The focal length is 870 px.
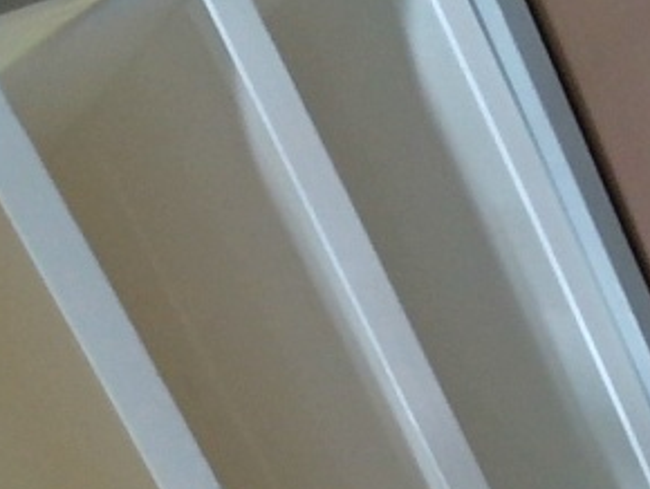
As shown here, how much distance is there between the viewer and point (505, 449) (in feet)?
1.076

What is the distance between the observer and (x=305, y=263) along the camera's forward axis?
0.236m

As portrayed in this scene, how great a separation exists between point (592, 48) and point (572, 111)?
0.074ft

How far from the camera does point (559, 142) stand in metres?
0.258

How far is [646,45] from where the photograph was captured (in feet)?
0.772

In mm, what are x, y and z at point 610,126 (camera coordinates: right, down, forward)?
(85, -35, 257)

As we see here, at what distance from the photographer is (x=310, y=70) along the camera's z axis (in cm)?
32.1

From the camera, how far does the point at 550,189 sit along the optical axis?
260mm

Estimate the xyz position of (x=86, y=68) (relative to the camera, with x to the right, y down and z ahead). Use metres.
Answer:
(-0.071, -0.052, 0.260)

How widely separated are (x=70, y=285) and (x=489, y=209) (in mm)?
141

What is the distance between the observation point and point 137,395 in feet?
0.621

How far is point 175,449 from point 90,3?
0.110 meters

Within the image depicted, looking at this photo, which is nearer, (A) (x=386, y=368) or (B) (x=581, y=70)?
(A) (x=386, y=368)

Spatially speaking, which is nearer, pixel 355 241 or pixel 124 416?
pixel 124 416

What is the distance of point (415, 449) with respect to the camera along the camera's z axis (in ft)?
0.773

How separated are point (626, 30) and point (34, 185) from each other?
0.160 meters
